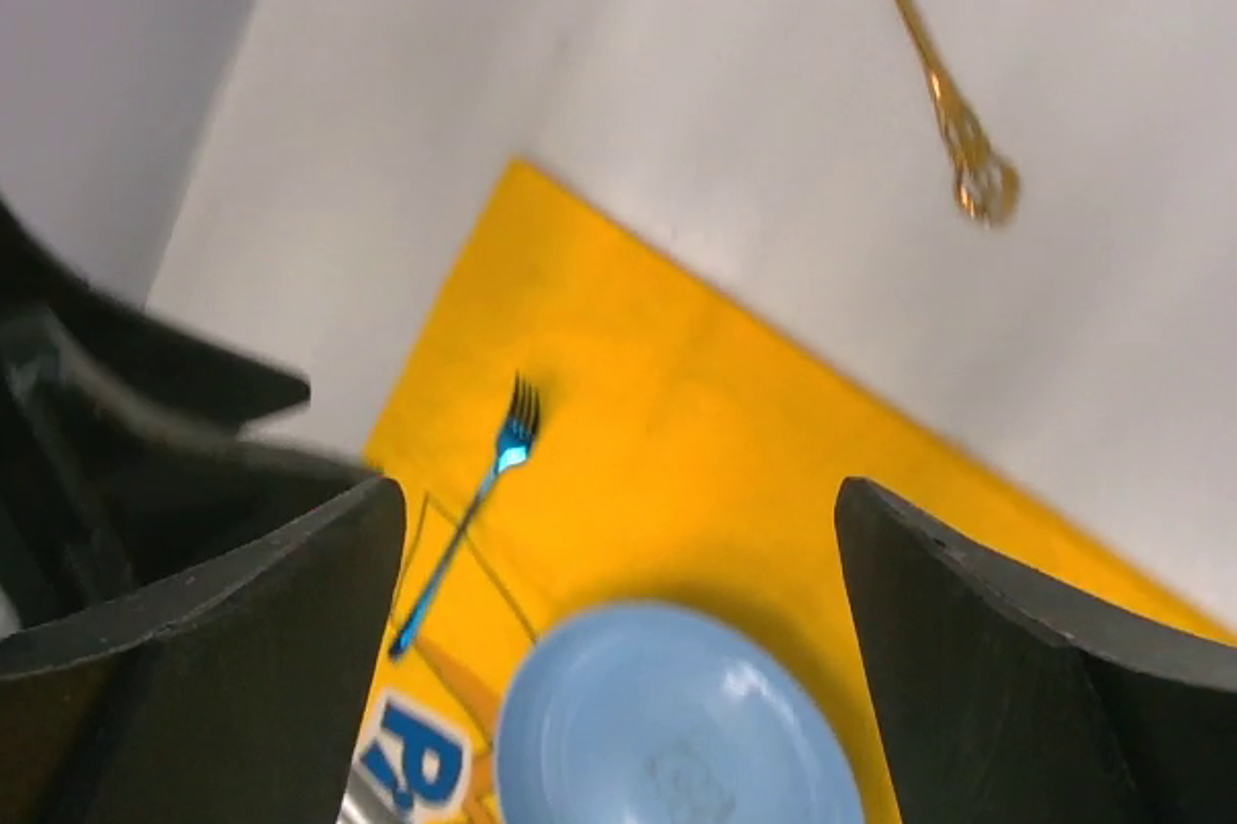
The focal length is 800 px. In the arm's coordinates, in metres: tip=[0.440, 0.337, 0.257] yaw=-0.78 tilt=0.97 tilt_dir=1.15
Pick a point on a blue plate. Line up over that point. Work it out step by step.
Blue plate: pixel (659, 745)
Where the gripper would land: (864, 434)
Gap right in the picture ≈ -0.103 m
Gap up in the picture ≈ -0.163 m
Picture right, in the arm's axes = (cos(yaw), sin(yaw)) = (cos(-0.78), sin(-0.78)) = (0.711, -0.703)
Picture up, in the arm's axes = (-sin(yaw), cos(yaw)) = (0.703, 0.711)
Move = gap right × picture right + gap up × picture up = -0.103 × (0.711, -0.703) + (-0.163) × (0.703, 0.711) = (-0.188, -0.043) m
Target = tip + move = (0.440, 0.337) + (-0.188, -0.043) = (0.252, 0.294) m
Distance to move = √((-0.188)² + (-0.043)²) = 0.193 m
Already lined up (within 0.02 m)? 0.193 ≥ 0.02, so no
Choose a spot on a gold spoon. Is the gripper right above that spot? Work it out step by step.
Gold spoon: pixel (976, 162)
Where the gripper would land: (864, 434)
Gap right in the picture ≈ 0.047 m
Gap up in the picture ≈ 0.117 m
Picture right, in the arm's axes = (cos(yaw), sin(yaw)) = (cos(-0.78), sin(-0.78)) = (0.711, -0.703)
Picture up, in the arm's axes = (-sin(yaw), cos(yaw)) = (0.703, 0.711)
Move = gap right × picture right + gap up × picture up = 0.047 × (0.711, -0.703) + 0.117 × (0.703, 0.711) = (0.116, 0.050) m
Target = tip + move = (0.440, 0.337) + (0.116, 0.050) = (0.556, 0.387) m
Distance to move = √(0.116² + 0.050²) = 0.126 m
Lined up (within 0.02 m)? 0.126 ≥ 0.02, so no
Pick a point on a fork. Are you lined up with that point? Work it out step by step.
Fork: pixel (518, 436)
Where the gripper would land: (864, 434)
Gap right in the picture ≈ -0.188 m
Gap up in the picture ≈ -0.006 m
Picture right, in the arm's axes = (cos(yaw), sin(yaw)) = (cos(-0.78), sin(-0.78)) = (0.711, -0.703)
Picture up, in the arm's axes = (-sin(yaw), cos(yaw)) = (0.703, 0.711)
Move = gap right × picture right + gap up × picture up = -0.188 × (0.711, -0.703) + (-0.006) × (0.703, 0.711) = (-0.138, 0.128) m
Target = tip + move = (0.440, 0.337) + (-0.138, 0.128) = (0.302, 0.465) m
Distance to move = √((-0.138)² + 0.128²) = 0.188 m
Lined up (within 0.02 m)? 0.188 ≥ 0.02, so no
